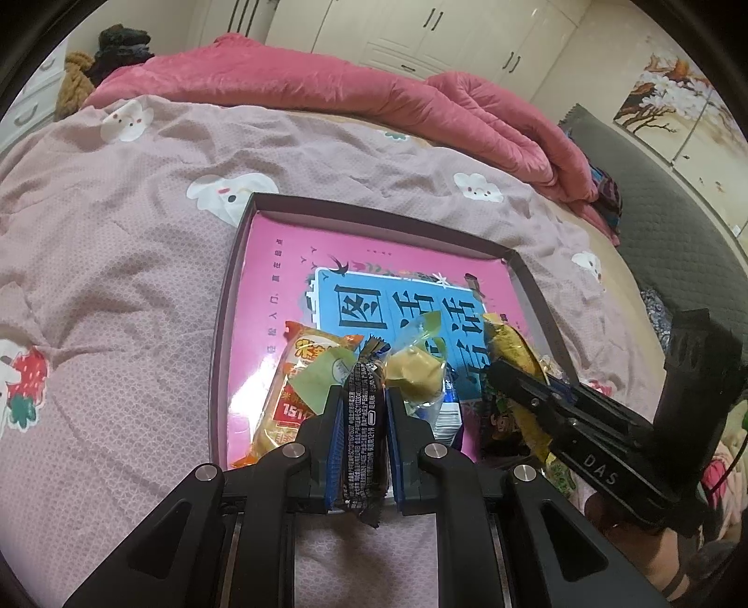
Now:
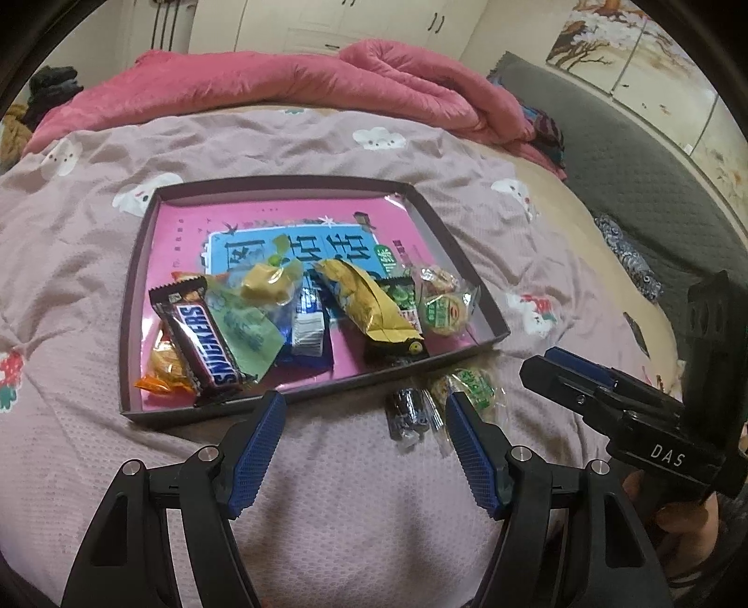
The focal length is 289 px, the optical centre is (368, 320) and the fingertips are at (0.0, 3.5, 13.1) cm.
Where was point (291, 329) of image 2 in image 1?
[431, 423]
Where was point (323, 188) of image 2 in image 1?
[435, 239]
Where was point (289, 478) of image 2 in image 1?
[395, 565]
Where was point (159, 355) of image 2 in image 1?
[270, 436]
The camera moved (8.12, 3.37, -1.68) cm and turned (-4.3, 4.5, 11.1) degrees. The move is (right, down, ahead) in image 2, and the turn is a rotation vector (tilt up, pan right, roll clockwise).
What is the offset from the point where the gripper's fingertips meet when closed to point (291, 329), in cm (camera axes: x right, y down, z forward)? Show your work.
Same point in image 1: (431, 423)
Lens distortion: small
Corrected for the turn = (431, 423) rotated by (4.3, -4.5, -11.1) degrees = (422, 387)
Parallax in x = 422 - 291 = 131 px
Pixels from centre = 422 - 368 = 54 px
Depth = (focal length * move right - pixels from centre * move ahead) / parallax = (289 * 8.12 - 54 * (-1.68)) / 131 = (2346.68 - (-90.72)) / 131 = 2437.4 / 131 = 18.6 cm
Right of the camera = (x - centre x) * depth / focal length = (291 - 368) * 18.6 / 289 = -5.0 cm
Down from the camera = (y - centre y) * depth / focal length = (329 - 320) * 18.6 / 289 = 0.6 cm
Offset = (right, down, depth) - fingertips = (-5.0, 0.6, 18.6) - (0.0, 3.5, 13.1) = (-5.0, -2.9, 5.5) cm
Would closing now pinch that exact spot? no
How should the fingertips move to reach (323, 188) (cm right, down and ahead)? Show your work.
Same point in image 1: (435, 239)
Lens distortion: too large to triangulate
Depth: about 30.0 cm
Right of the camera: about -5.0 cm
Down from the camera: about -14.9 cm
Offset = (right, down, depth) - fingertips = (-5.0, -14.9, 30.0) - (0.0, 3.5, 13.1) = (-5.0, -18.4, 16.9) cm
Would closing now pinch that exact spot? no
